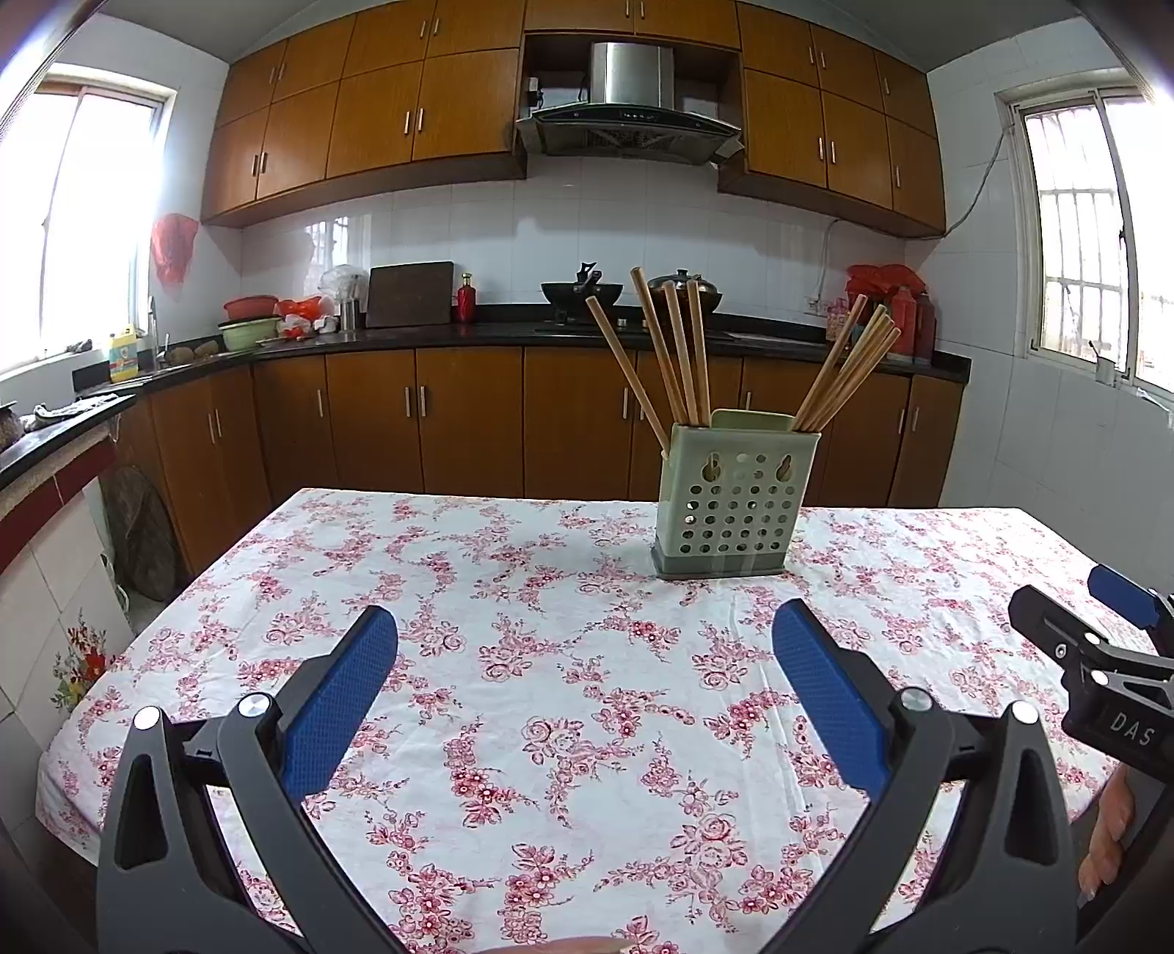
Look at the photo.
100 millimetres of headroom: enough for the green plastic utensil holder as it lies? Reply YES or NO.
NO
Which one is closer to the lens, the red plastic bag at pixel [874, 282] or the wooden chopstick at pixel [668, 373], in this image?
The wooden chopstick
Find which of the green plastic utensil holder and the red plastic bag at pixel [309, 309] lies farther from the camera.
The red plastic bag
